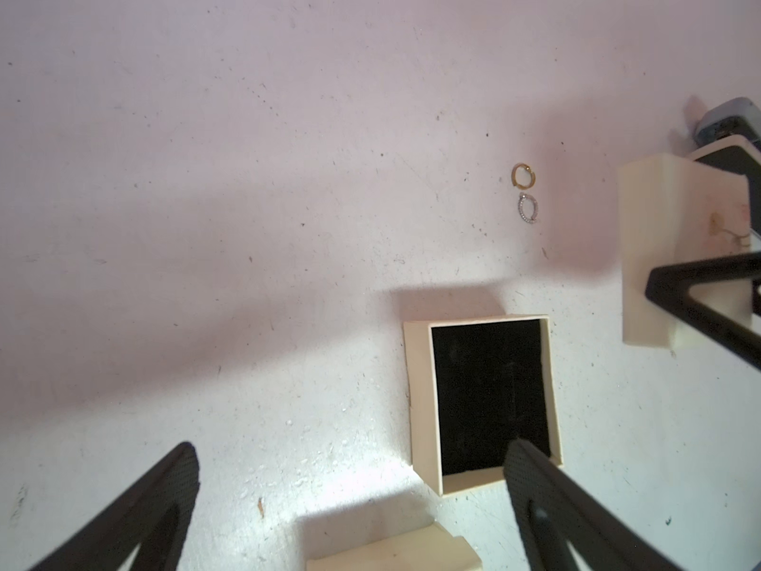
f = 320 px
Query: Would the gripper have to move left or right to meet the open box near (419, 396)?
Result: I'd say right.
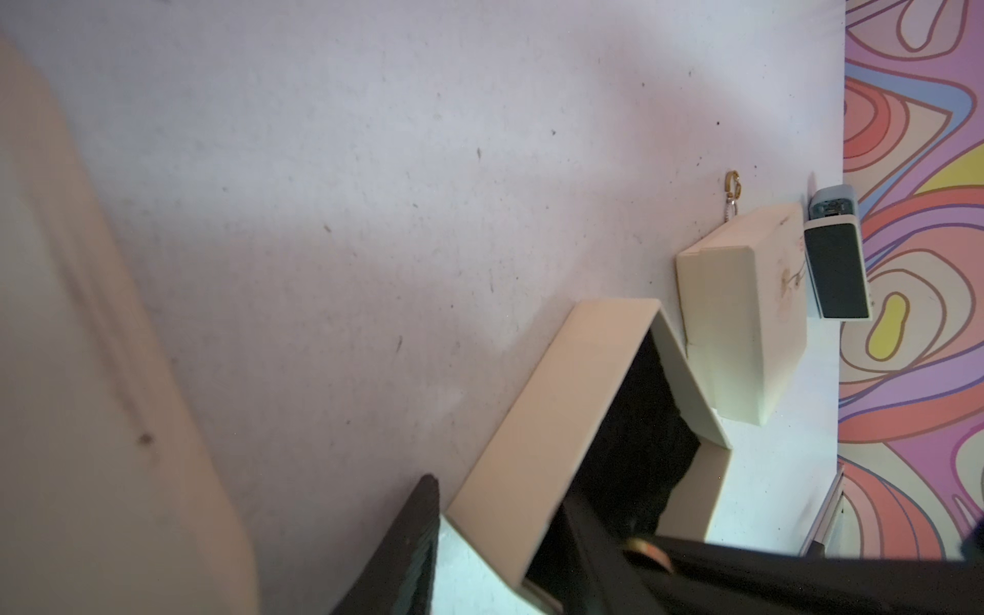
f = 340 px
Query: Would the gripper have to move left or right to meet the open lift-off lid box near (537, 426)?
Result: I'd say right.
